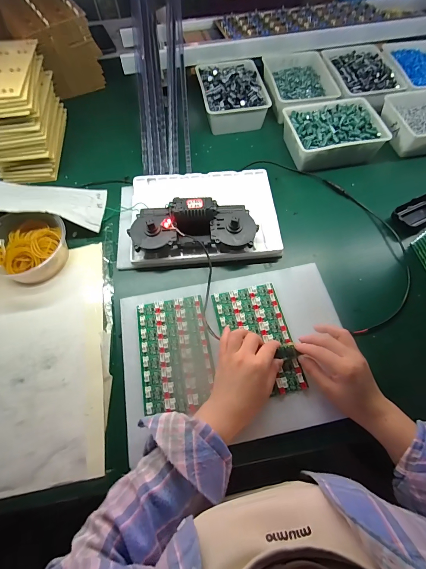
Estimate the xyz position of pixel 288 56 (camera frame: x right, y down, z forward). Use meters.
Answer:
(0.197, -0.593, 0.736)

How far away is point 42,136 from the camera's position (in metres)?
0.550

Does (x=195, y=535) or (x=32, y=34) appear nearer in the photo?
(x=195, y=535)

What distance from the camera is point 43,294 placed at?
0.500 metres

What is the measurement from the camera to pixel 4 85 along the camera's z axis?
49.7cm

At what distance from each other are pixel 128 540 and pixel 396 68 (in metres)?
1.022

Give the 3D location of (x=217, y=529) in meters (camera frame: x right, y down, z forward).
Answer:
(0.004, 0.219, 0.253)

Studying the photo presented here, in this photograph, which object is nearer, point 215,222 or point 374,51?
point 215,222

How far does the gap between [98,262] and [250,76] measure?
21.99 inches

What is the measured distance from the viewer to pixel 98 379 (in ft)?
1.413

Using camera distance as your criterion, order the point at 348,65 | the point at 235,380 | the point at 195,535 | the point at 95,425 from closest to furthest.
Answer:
the point at 195,535 < the point at 235,380 < the point at 95,425 < the point at 348,65

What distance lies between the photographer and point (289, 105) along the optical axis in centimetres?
65.6

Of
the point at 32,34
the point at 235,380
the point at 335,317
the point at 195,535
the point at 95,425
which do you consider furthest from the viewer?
the point at 32,34

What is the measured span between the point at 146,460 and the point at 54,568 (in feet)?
0.390

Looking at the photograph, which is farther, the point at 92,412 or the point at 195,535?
the point at 92,412

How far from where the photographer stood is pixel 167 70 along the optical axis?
66.6 cm

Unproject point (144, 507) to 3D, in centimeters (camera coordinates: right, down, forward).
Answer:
(-7.3, 23.8, 30.2)

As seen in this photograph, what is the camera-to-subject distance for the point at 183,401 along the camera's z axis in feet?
1.327

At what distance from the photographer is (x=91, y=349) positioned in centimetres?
45.0

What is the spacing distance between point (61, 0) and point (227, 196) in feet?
2.095

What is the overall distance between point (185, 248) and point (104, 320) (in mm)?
186

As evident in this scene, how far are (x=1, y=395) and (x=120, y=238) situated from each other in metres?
0.312

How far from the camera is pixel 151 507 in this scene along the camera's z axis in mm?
304
